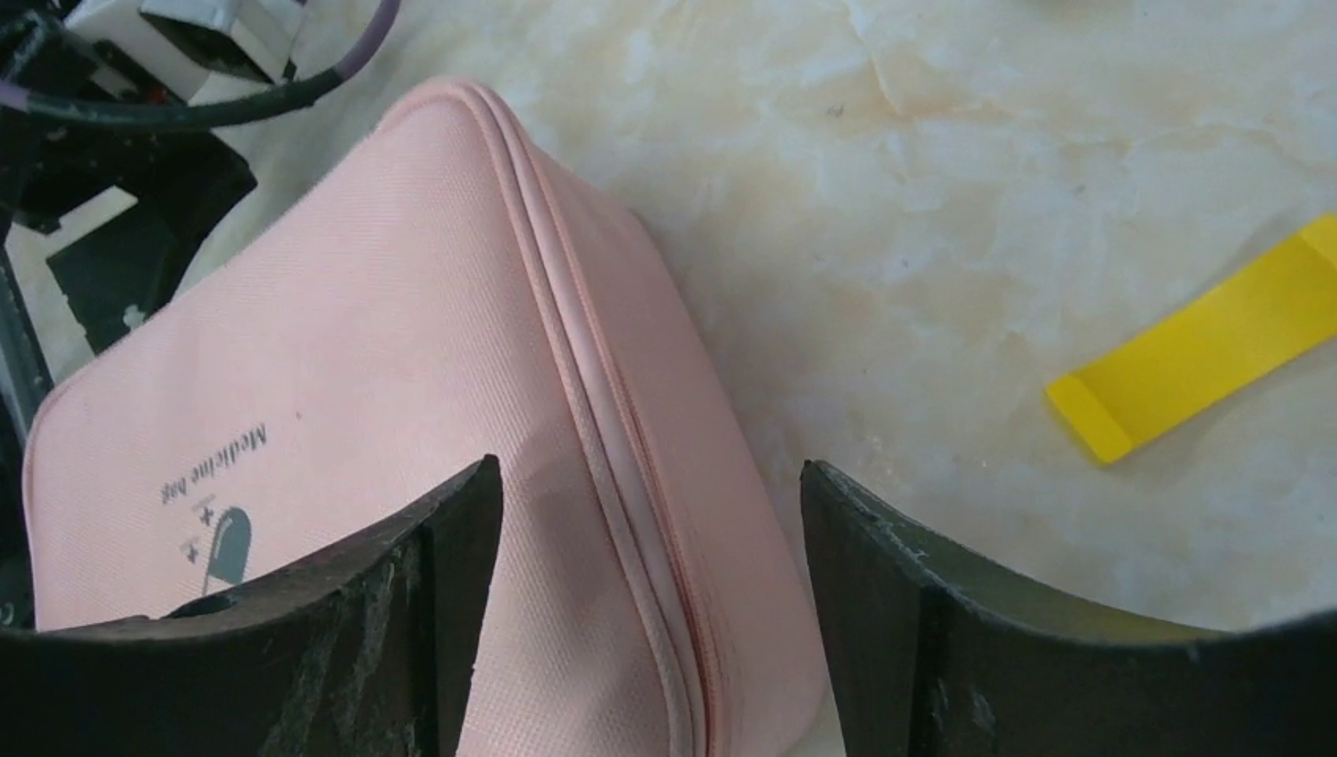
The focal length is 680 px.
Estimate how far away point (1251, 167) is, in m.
0.19
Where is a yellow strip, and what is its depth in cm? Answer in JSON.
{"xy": [1265, 316], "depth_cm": 17.1}
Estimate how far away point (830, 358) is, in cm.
23.4
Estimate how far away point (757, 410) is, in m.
0.24
